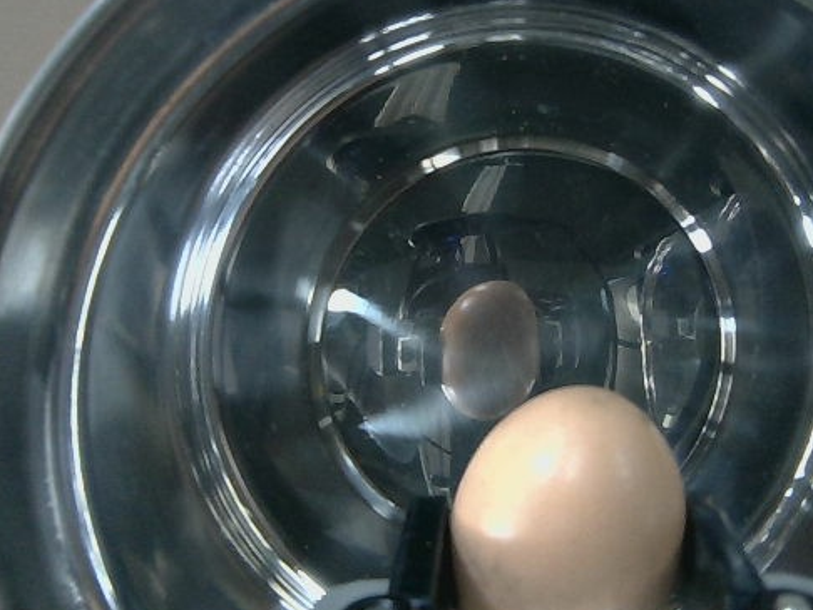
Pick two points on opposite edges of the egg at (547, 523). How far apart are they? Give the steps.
Real span ≈ 4.1 cm
Edge pixels: (452, 523), (683, 523)
Span in pixels = 683 - 452 = 231 px
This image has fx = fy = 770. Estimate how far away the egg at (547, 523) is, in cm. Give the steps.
Distance = focal length × real span / span in pixels = 770 × 4.1 / 231 = 13.7 cm
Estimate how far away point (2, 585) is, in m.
0.143
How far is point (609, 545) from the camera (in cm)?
12.8
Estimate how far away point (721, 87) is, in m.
0.215
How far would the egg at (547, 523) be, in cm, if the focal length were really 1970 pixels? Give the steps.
Distance = focal length × real span / span in pixels = 1970 × 4.1 / 231 = 35.0 cm
